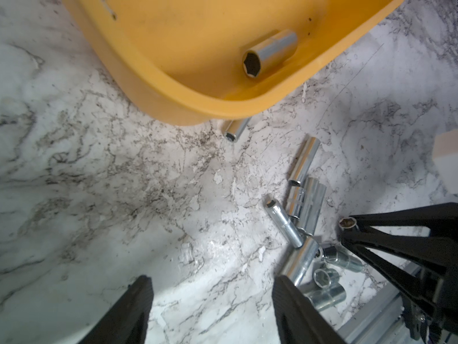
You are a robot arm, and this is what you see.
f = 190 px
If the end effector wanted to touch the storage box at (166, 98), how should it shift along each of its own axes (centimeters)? 1.3 left, 8.1 up and 0.3 forward
